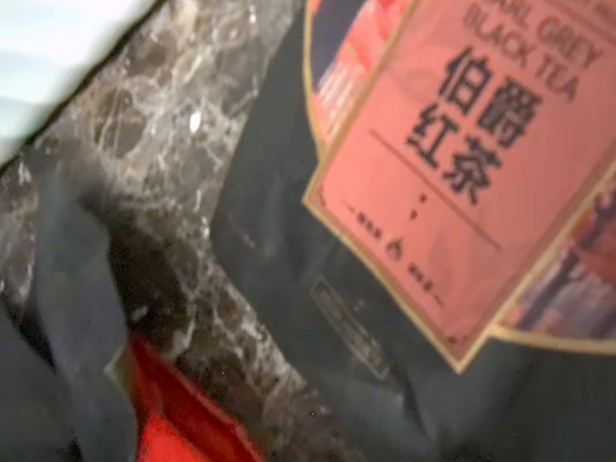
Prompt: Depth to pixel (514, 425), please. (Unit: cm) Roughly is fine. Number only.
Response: 8

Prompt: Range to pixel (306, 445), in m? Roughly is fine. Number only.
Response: 0.11

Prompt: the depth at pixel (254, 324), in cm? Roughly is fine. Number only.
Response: 12

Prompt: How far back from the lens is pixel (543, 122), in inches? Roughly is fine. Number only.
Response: 3

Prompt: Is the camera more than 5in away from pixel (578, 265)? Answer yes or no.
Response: no

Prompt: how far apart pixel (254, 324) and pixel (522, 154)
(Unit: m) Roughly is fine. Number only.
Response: 0.06

